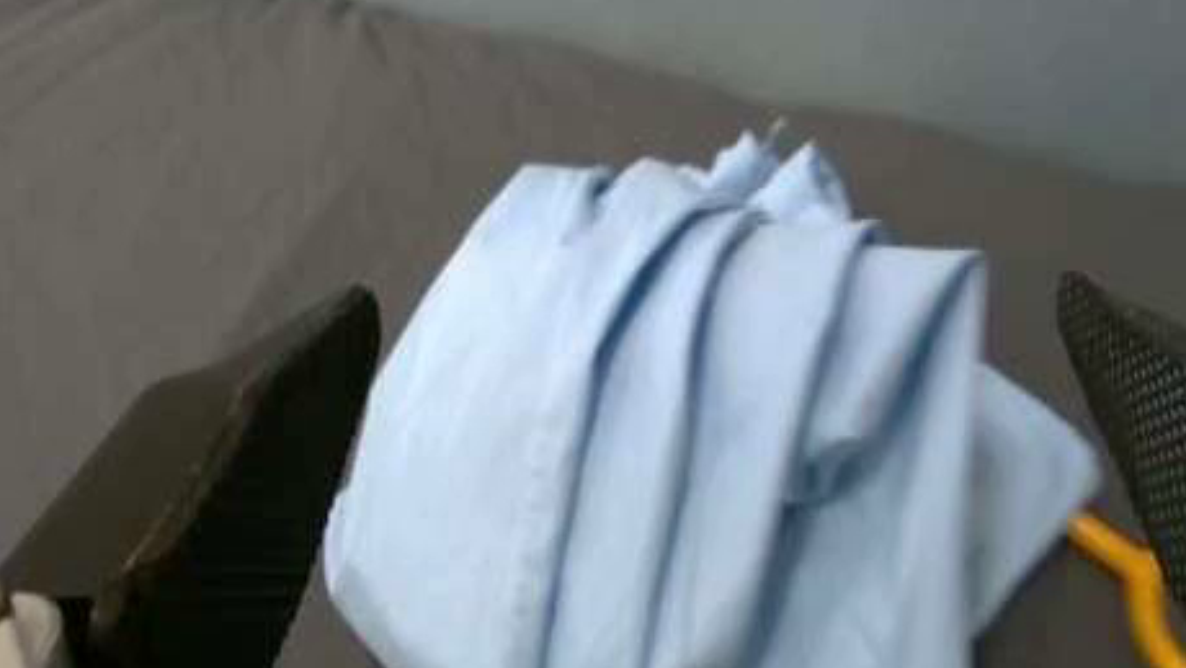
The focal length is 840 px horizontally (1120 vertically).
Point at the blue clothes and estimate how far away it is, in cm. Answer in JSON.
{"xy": [681, 519], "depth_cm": 27.0}
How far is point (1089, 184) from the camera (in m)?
0.49
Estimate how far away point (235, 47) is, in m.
0.68
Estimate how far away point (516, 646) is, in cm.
28.1
